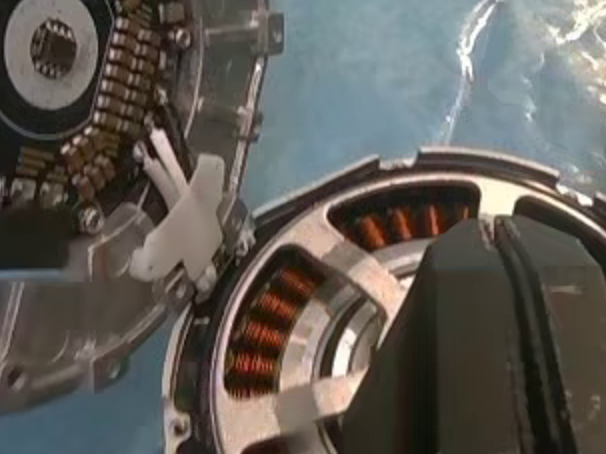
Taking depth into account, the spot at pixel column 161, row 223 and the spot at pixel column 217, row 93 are 2 cm apart.
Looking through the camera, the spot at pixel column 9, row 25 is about 10 cm away.
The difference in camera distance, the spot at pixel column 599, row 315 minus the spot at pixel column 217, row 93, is -6 cm.
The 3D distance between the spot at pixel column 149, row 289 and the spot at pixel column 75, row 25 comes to 4 cm.
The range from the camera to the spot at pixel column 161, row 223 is 12 cm.
